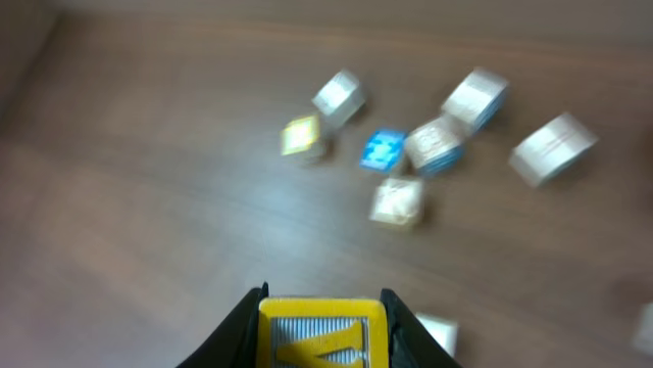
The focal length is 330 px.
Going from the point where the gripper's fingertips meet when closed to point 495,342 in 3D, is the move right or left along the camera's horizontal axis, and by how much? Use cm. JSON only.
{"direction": "right", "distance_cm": 12.9}

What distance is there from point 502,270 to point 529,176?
80mm

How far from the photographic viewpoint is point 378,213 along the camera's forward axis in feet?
0.906

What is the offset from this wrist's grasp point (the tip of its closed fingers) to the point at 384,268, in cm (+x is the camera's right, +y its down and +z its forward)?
(5.3, 3.9, 19.3)

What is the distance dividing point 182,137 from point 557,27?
1.375 ft

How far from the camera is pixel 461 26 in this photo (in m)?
0.326

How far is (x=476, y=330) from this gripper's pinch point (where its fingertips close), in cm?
21.1

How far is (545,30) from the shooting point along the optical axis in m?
0.296

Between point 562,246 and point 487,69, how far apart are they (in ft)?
0.555

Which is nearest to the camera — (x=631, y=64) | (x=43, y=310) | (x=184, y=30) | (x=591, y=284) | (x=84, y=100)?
(x=591, y=284)

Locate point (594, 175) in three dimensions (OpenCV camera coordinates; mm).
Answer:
(210, -6, 254)

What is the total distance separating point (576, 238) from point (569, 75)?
14.1 cm

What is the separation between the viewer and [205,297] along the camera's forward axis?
1.122ft

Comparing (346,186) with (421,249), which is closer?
(421,249)

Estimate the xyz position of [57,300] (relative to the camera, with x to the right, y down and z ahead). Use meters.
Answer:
(-0.338, 0.149, 0.417)

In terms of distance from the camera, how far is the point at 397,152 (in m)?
0.286

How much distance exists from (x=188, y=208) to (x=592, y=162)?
393 millimetres

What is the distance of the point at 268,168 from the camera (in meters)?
0.363

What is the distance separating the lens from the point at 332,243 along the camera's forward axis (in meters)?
0.312

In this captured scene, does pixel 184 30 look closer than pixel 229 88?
No

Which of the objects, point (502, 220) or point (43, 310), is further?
point (43, 310)

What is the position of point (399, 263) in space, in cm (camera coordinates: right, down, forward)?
(6.6, 6.9, 28.5)

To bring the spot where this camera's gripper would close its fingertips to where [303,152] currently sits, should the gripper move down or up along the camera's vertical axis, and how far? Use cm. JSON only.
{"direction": "up", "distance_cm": 6.5}

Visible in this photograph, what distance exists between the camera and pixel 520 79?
296 mm

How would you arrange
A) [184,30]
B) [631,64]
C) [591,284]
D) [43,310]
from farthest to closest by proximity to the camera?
[184,30], [43,310], [631,64], [591,284]

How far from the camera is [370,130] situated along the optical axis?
0.332m

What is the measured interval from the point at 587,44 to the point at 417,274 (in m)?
0.247
